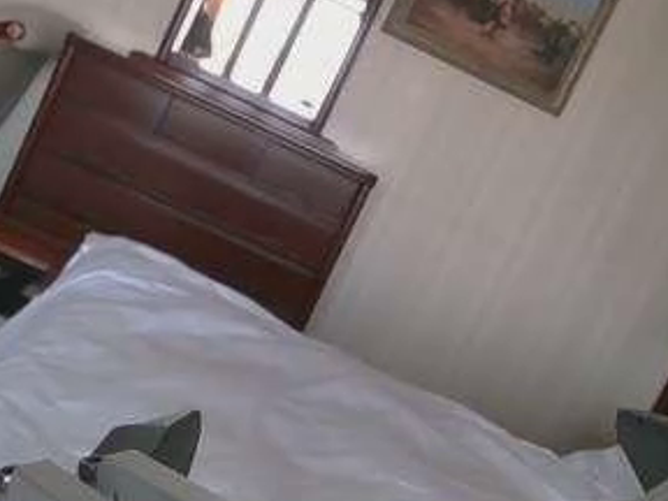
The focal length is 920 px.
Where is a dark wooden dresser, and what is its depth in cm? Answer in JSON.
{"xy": [142, 154], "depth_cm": 301.5}
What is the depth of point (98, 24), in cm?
335.8
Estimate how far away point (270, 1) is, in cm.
336.0
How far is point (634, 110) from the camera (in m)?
3.55
